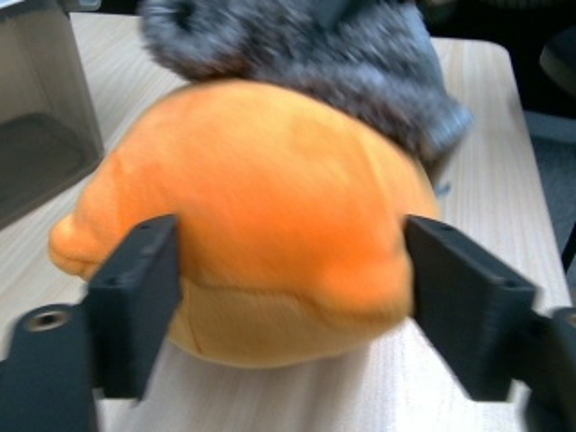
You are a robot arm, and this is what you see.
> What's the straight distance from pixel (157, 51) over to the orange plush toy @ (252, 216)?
About 0.06m.
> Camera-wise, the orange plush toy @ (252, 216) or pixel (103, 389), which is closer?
Pixel (103, 389).
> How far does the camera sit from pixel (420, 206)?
About 0.11m.
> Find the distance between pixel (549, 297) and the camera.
About 0.21m.
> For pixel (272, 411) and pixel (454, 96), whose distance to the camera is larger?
Pixel (454, 96).
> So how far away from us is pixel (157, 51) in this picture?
About 0.12m.
